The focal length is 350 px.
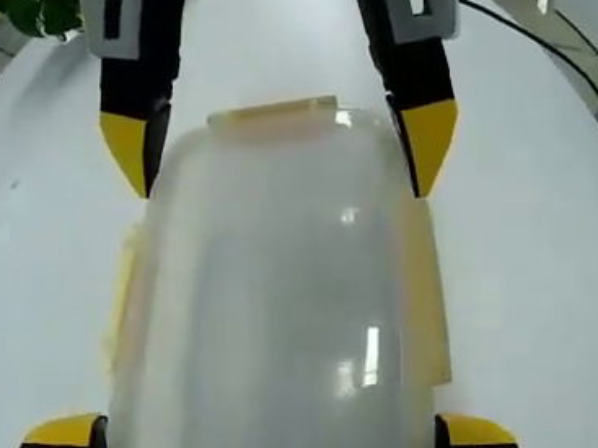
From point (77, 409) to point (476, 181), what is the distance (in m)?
0.30

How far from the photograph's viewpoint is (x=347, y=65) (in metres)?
0.27

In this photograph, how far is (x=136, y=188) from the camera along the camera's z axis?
0.446ft

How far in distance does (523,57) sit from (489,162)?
15.3 centimetres

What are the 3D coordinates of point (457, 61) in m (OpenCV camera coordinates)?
(0.136, -0.143, 0.252)

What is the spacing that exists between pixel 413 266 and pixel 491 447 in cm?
9.0

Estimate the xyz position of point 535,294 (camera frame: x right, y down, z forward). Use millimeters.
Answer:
(128, 34, 151)

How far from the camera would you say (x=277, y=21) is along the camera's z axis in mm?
344

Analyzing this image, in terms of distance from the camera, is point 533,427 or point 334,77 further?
point 334,77

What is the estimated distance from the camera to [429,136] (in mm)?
115

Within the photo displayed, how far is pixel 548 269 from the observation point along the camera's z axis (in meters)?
0.15

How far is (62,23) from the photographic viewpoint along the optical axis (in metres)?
0.39

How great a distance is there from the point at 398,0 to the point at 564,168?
180 millimetres

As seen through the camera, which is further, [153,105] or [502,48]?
[502,48]

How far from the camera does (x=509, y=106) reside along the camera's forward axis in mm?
216

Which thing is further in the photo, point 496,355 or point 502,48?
point 502,48

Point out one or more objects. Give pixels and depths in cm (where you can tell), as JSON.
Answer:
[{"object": "clear container", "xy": [269, 336]}, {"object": "white table", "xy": [538, 287], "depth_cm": 15.2}]

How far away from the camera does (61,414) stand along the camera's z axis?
0.557ft
